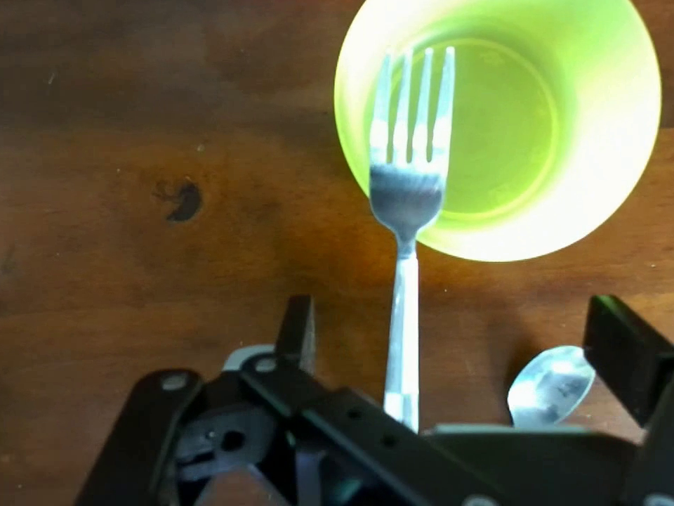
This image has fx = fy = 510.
The camera is separated from pixel (x=499, y=377) by 238 millimetres.
Looking at pixel (x=374, y=424) and pixel (x=432, y=258), what sits nearer the lens is pixel (x=374, y=424).
The vector from pixel (x=547, y=375) to the yellow bowl seen at (x=608, y=141) has a length of 107 millimetres.
